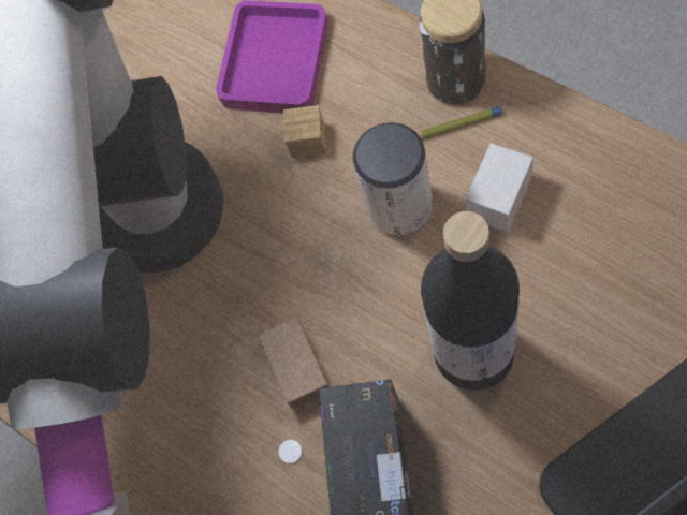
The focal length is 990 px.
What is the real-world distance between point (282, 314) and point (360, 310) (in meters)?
0.077

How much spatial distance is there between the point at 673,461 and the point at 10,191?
599 millimetres

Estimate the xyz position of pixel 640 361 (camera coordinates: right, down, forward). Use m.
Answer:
(0.273, 0.095, 0.919)

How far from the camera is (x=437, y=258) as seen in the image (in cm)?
76.5

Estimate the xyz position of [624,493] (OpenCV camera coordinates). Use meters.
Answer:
(0.244, 0.205, 0.871)

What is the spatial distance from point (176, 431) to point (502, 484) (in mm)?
313

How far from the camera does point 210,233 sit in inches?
39.83

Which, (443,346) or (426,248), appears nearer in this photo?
(443,346)

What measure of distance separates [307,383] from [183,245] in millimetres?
192

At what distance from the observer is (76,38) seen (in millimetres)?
745

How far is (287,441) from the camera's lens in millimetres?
936

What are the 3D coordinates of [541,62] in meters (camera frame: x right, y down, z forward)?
(0.379, -0.373, 1.910)

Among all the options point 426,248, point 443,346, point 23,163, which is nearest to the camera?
point 23,163

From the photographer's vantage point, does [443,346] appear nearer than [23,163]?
No

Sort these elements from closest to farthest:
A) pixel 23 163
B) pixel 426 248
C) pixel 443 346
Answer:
pixel 23 163 < pixel 443 346 < pixel 426 248

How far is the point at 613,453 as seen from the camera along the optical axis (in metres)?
0.884

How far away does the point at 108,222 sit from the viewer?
3.306ft

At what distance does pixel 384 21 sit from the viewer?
1.087 meters

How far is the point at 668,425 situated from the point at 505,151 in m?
0.293

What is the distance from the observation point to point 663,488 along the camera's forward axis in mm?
867

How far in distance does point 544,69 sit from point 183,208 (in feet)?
3.611

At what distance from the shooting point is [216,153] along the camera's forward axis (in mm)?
1059
